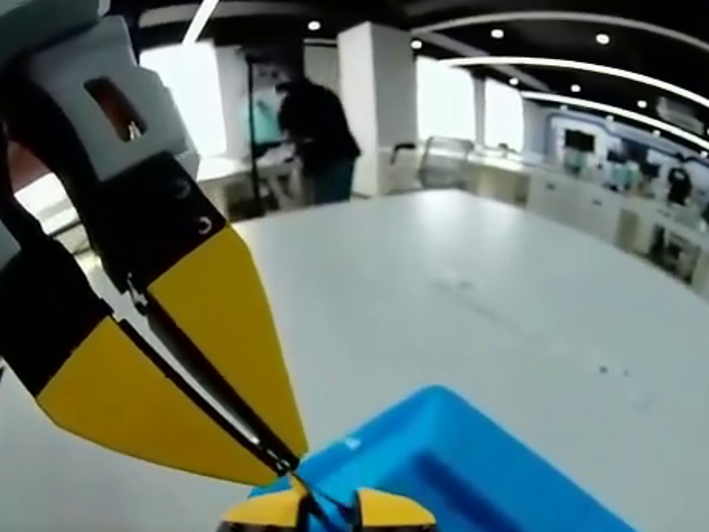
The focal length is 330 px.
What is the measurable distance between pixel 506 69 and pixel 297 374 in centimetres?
548.5

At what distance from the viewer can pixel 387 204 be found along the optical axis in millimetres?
827

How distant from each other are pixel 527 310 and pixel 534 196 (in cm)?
229.9

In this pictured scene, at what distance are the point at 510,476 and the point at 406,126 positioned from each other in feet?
12.945

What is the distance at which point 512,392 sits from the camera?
23.6cm

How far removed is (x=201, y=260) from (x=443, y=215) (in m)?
0.737

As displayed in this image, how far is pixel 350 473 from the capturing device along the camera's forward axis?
14.9 centimetres

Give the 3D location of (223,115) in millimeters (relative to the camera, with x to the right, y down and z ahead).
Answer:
(-1387, -1722, 3175)

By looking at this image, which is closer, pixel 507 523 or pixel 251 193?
pixel 507 523

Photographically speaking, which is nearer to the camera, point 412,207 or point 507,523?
point 507,523

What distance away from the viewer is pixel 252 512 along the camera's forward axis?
0.069 metres

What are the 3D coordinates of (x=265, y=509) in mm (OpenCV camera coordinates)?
(-25, 68, 71)

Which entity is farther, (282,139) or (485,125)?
(485,125)

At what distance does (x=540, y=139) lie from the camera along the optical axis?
459.8cm

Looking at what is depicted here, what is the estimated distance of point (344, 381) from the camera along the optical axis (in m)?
0.252

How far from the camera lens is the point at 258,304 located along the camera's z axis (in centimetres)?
6.0

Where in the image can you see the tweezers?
[328,511]

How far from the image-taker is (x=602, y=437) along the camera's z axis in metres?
0.181
